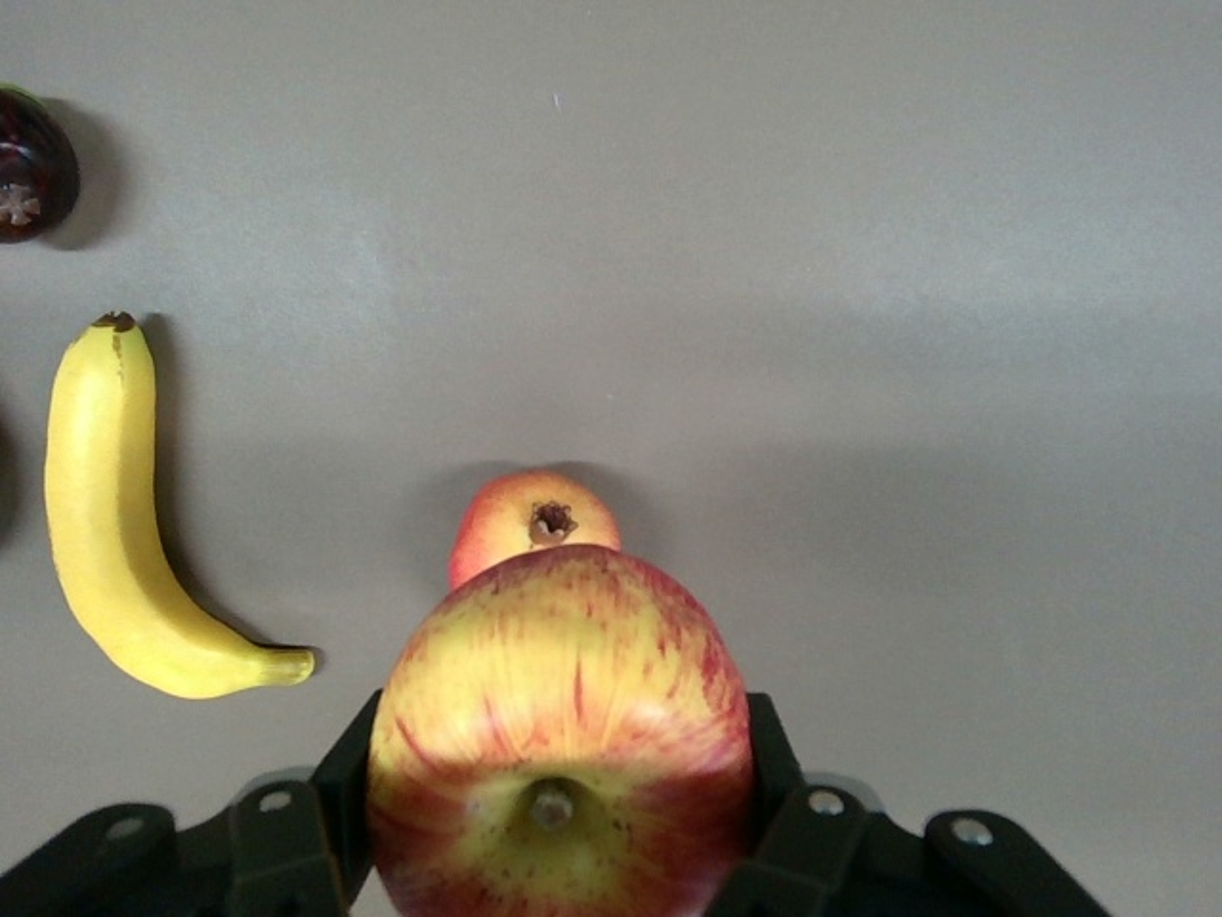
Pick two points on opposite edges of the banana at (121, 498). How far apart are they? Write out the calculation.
Actual size ≈ 16.5 cm
Endpoints: (56, 376), (226, 694)
Apparent size = √((226 - 56)² + (694 - 376)²) = 361 px
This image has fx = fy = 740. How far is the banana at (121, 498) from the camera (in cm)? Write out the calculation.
Depth = focal length × actual size / apparent size = 740 × 16.5 / 361 = 33.8 cm
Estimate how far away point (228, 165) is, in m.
0.33
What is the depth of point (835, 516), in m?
0.37
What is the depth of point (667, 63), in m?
0.33
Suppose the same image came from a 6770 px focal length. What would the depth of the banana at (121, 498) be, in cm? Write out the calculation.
Depth = focal length × actual size / apparent size = 6770 × 16.5 / 361 = 309.4 cm
